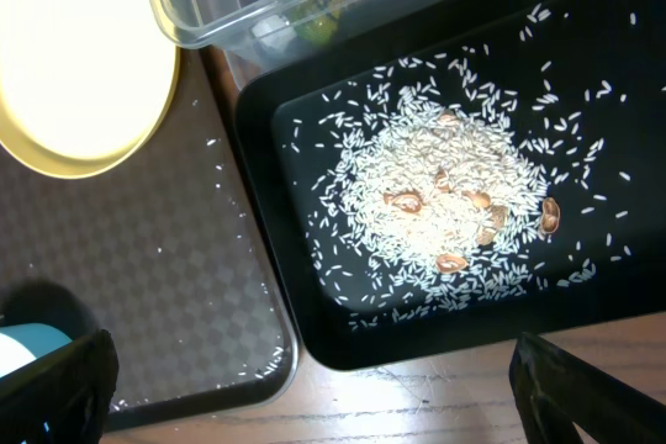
What about the black tray seen at column 648, row 54, within 12cm of the jaw tips? (yes/no) Answer: no
